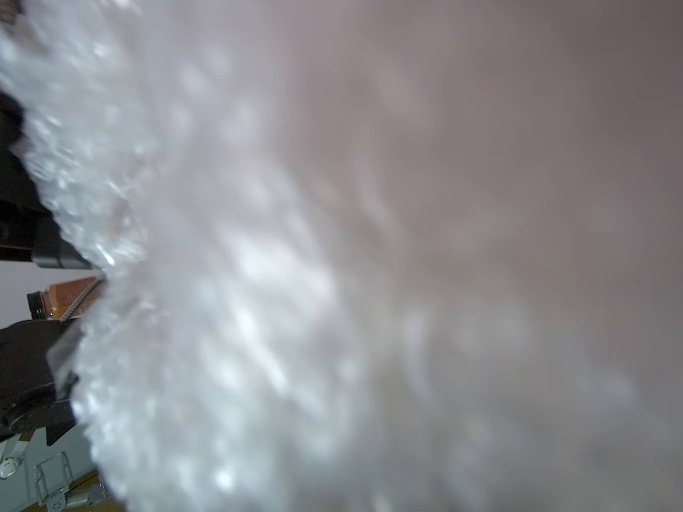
- Pick the farther one: the point at (18,307) or the point at (18,232).
- That would be the point at (18,307).
- At what distance from the camera does the point at (457,464) appear?
- Somewhere near 4.4 cm.
- What depth would a depth sensor at the camera report for the point at (11,358)?
- About 23.7 cm.
- Figure out the depth difference between the point at (17,432) and the closer point at (237,420)
- Depth difference is 17.0 cm.
